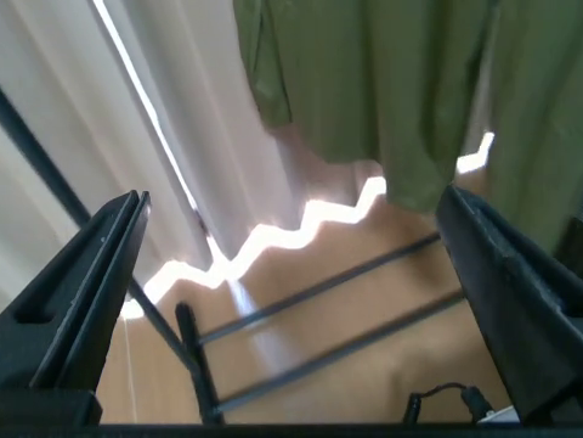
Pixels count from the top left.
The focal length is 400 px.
distance camera to pixel (374, 231) = 1.024 m.
straight-line distance pixel (311, 212) to pixel (24, 96) = 0.654 m.
proximity winner pixel (504, 290) vs pixel (182, 105) = Pixel (504, 290).
